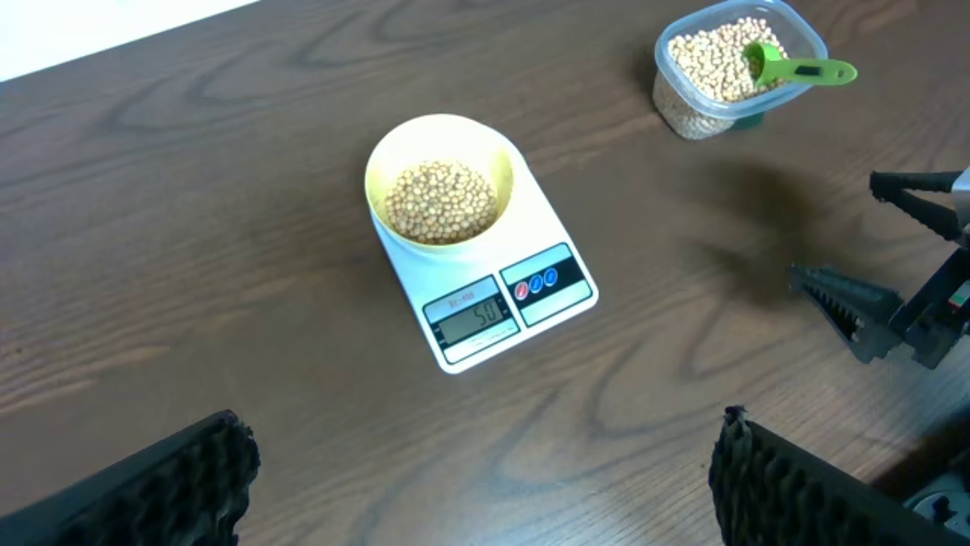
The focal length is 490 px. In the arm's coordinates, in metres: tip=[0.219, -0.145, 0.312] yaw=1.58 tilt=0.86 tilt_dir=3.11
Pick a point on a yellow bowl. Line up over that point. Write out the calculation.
Yellow bowl: pixel (440, 137)
Going straight down, the gripper lands at: (465, 472)
Offset right in the picture ~ -0.030 m
Offset up in the picture ~ 0.260 m
Picture right, in the arm's axes = (cos(yaw), sin(yaw)) = (cos(1.58), sin(1.58)) = (-0.009, 1.000)
Picture up, in the arm's axes = (-sin(yaw), cos(yaw)) = (-1.000, -0.009)
Move = offset right * picture right + offset up * picture up = -0.030 * (-0.009, 1.000) + 0.260 * (-1.000, -0.009) = (-0.260, -0.032) m
Goal = tip + move = (0.219, -0.145) + (-0.260, -0.032) = (-0.041, -0.177) m
Length of the move = sqrt((-0.260)**2 + (-0.032)**2) = 0.262 m
Lined up already (within 0.02 m)? 0.262 >= 0.02, so no
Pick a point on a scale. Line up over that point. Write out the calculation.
Scale: pixel (496, 287)
Going straight down, the gripper lands at: (465, 472)
Offset right in the picture ~ 0.022 m
Offset up in the picture ~ 0.147 m
Picture right, in the arm's axes = (cos(yaw), sin(yaw)) = (cos(1.58), sin(1.58)) = (-0.009, 1.000)
Picture up, in the arm's axes = (-sin(yaw), cos(yaw)) = (-1.000, -0.009)
Move = offset right * picture right + offset up * picture up = 0.022 * (-0.009, 1.000) + 0.147 * (-1.000, -0.009) = (-0.147, 0.021) m
Goal = tip + move = (0.219, -0.145) + (-0.147, 0.021) = (0.072, -0.124) m
Length of the move = sqrt((-0.147)**2 + 0.021**2) = 0.148 m
Lined up already (within 0.02 m)? 0.148 >= 0.02, so no
